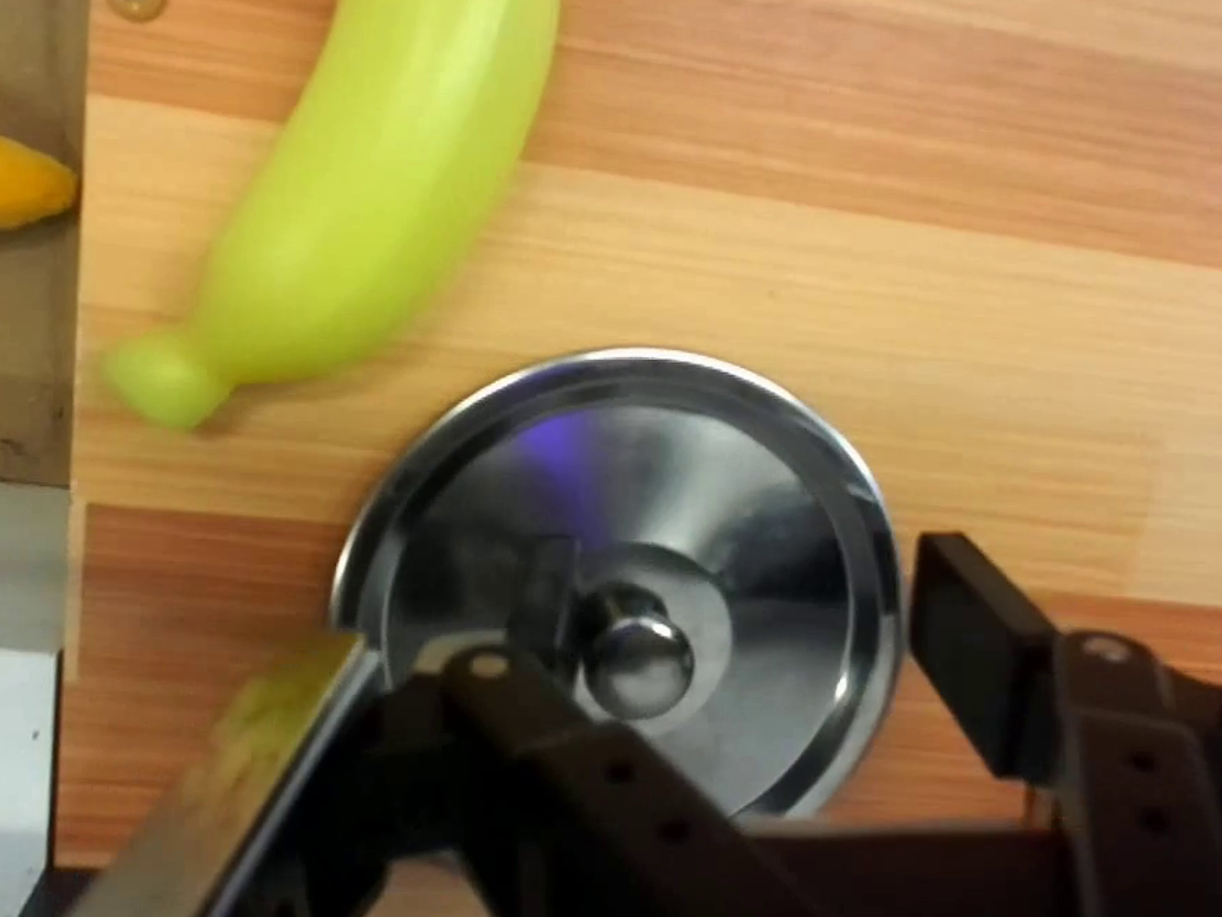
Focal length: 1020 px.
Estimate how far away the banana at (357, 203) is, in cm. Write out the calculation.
Real size ≈ 2.9 cm
Endpoints: (272, 149), (456, 267)
Size in pixels = sqrt((456 - 272)^2 + (267 - 149)^2) = 219 px
Distance from the camera = focal length * real size / size in pixels = 1020 * 2.9 / 219 = 13.5 cm
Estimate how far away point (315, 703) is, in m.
0.110
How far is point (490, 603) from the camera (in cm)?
17.4
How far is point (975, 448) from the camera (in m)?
0.190
